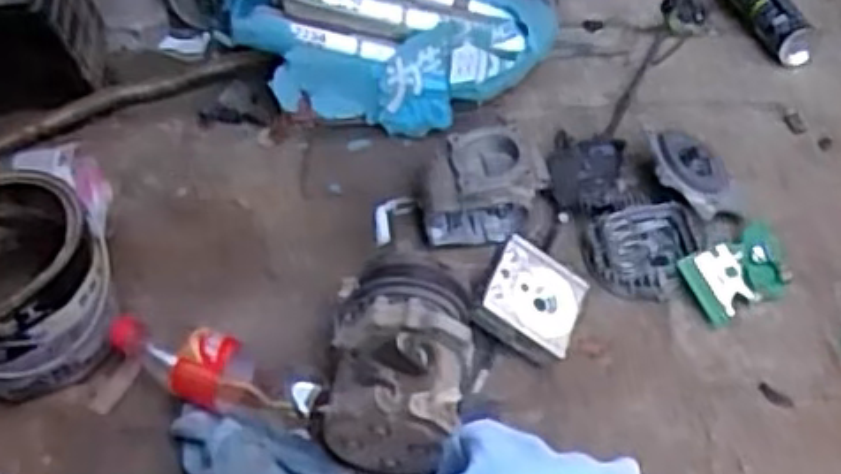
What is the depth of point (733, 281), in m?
0.970
